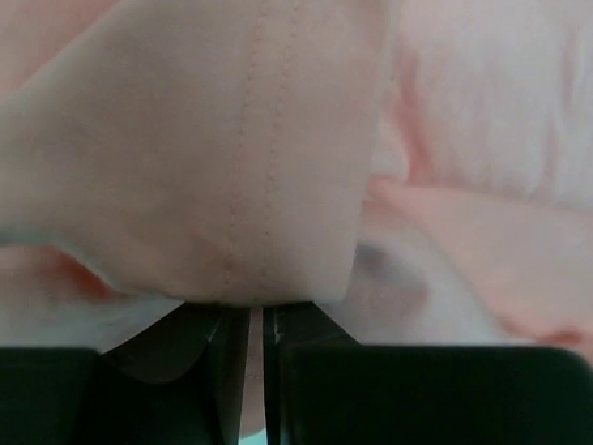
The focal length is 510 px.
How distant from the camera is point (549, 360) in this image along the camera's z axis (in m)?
0.04

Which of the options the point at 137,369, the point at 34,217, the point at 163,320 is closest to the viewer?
the point at 137,369

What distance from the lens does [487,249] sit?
0.483 feet

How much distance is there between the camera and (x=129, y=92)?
116 mm

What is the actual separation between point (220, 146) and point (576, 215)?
106 mm

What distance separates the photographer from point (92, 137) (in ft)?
0.39

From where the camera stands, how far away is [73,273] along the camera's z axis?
5.23 inches

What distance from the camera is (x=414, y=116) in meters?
0.13

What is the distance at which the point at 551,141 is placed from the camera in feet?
0.45

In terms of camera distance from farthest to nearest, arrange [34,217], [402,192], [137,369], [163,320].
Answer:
[402,192], [34,217], [163,320], [137,369]

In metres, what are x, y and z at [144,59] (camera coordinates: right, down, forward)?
(-0.034, -0.037, 0.113)

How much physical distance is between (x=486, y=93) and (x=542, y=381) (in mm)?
111

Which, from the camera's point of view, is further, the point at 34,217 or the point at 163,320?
the point at 34,217

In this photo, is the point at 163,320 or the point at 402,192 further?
the point at 402,192

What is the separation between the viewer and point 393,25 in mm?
121

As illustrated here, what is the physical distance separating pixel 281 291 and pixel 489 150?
69 millimetres

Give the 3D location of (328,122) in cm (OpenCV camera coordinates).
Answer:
(0.8, -2.5, 12.5)

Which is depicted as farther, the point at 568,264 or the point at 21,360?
the point at 568,264

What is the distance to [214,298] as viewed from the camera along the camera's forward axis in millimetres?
107

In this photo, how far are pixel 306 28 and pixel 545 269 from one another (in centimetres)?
9.8

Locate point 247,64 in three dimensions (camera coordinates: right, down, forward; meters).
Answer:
(-0.011, -0.037, 0.118)

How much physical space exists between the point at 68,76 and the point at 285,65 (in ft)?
0.16
